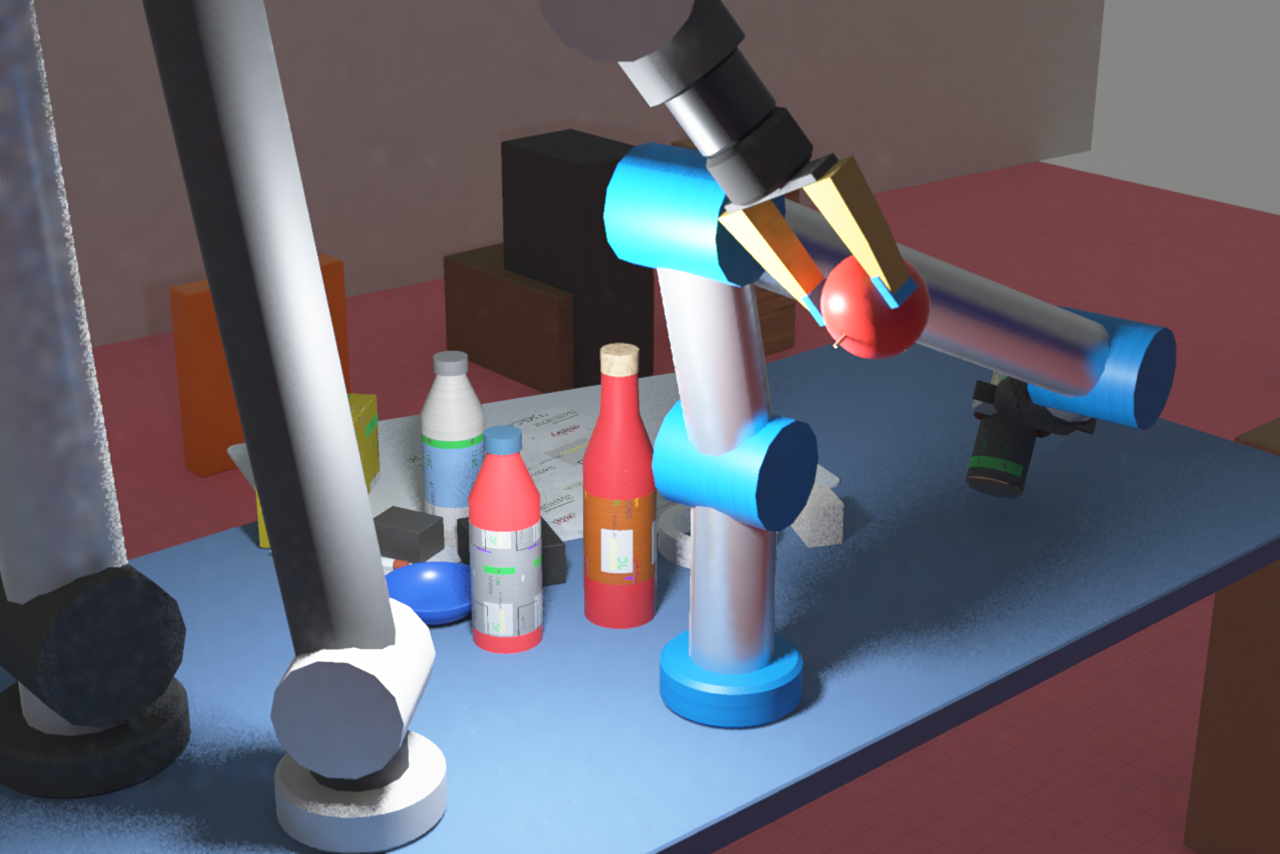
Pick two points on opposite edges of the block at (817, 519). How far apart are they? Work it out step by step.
True size ≈ 5.8 cm
Endpoints: (816, 546), (819, 484)
Apparent size = √((819 − 816)² + (546 − 484)²) = 62 px
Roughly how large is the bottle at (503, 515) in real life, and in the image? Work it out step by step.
True size ≈ 18.5 cm
Endpoints: (502, 425), (507, 653)
Apparent size = √((507 − 502)² + (653 − 425)²) = 228 px
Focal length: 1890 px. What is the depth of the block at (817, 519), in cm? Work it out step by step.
Depth = focal length × true size ÷ apparent size = 1890 × 5.8 ÷ 62 = 176.8 cm
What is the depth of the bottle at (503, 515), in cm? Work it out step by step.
Depth = focal length × true size ÷ apparent size = 1890 × 18.5 ÷ 228 = 153.4 cm
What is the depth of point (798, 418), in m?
1.988
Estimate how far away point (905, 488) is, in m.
1.817
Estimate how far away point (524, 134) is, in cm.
548.8
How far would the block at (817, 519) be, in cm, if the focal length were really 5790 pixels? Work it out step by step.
Depth = focal length × true size ÷ apparent size = 5790 × 5.8 ÷ 62 = 541.6 cm
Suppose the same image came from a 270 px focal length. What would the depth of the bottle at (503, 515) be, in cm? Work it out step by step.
Depth = focal length × true size ÷ apparent size = 270 × 18.5 ÷ 228 = 21.9 cm
